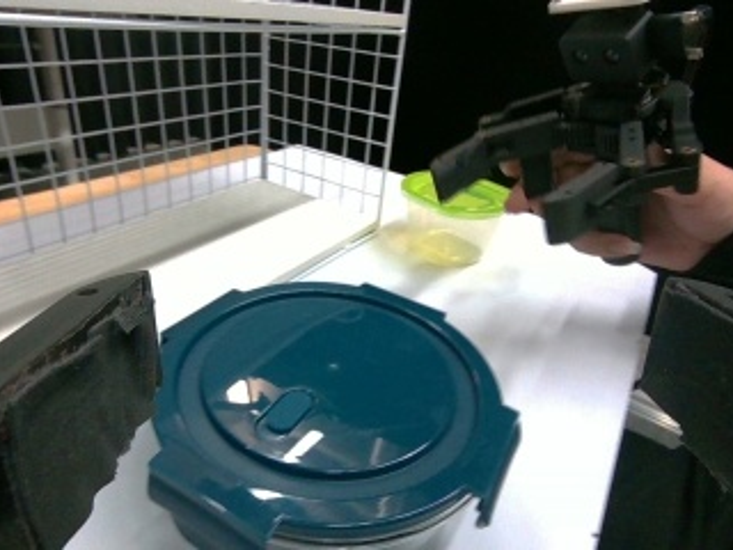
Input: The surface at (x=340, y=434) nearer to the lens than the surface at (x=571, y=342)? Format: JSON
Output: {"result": true}
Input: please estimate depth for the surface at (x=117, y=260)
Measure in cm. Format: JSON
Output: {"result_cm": 37}
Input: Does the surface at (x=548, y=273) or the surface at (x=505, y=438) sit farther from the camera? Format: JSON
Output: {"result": "surface at (x=548, y=273)"}
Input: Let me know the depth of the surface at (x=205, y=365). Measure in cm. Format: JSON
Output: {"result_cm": 20}
